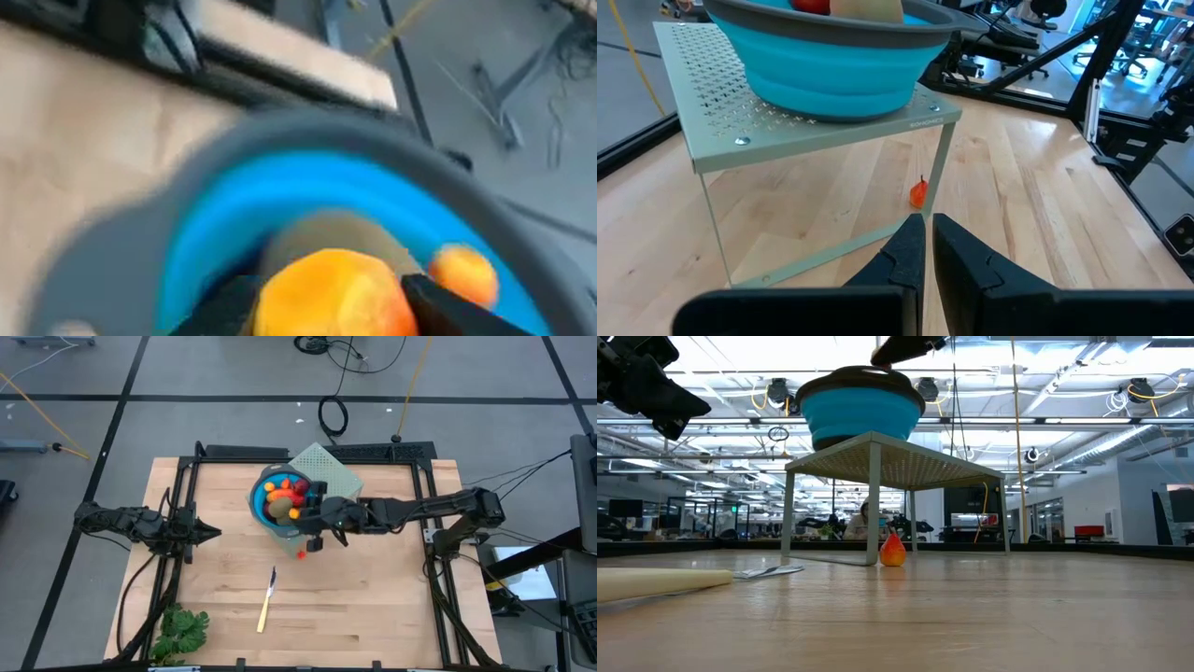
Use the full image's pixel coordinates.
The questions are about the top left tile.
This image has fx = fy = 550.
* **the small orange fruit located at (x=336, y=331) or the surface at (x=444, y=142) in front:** The small orange fruit located at (x=336, y=331)
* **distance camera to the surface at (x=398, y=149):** 0.24m
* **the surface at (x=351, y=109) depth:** 0.67m
